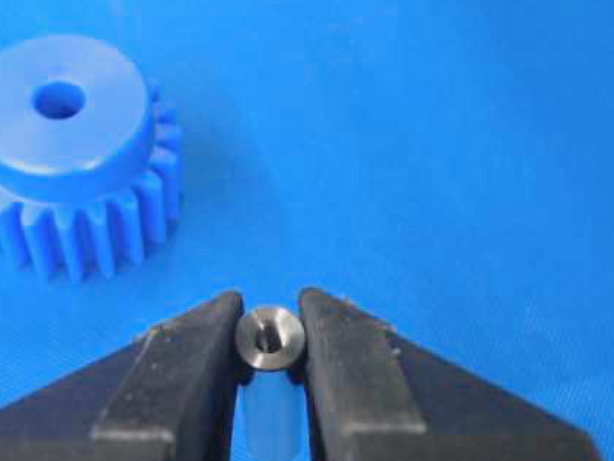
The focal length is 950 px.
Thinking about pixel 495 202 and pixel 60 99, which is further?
pixel 495 202

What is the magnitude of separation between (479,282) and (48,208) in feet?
0.415

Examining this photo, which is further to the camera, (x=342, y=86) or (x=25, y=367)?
(x=342, y=86)

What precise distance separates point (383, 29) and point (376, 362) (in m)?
0.243

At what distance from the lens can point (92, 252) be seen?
0.269 metres

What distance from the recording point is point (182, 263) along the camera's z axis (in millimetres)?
279

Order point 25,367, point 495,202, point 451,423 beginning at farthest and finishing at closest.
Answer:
point 495,202 > point 25,367 > point 451,423

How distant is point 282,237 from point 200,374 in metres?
0.172

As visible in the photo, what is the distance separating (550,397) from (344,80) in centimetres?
12.9

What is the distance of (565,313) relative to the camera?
280 mm

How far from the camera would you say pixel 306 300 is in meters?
0.150

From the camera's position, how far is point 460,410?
0.099m

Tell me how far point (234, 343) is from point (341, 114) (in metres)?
0.186

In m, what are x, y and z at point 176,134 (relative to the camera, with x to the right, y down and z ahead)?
(-0.037, -0.027, 0.269)

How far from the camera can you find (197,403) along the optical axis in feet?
0.364

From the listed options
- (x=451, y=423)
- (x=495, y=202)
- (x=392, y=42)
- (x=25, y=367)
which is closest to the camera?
(x=451, y=423)

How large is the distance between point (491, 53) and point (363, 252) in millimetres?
99

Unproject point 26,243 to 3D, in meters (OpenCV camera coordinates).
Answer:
(-0.080, 0.004, 0.267)

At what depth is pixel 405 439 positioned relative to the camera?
0.305 feet

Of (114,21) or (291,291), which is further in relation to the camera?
(114,21)

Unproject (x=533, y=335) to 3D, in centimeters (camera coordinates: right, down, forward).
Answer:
(6.5, 3.0, 27.5)

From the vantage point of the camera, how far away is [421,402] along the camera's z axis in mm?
102

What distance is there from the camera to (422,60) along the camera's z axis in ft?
1.099
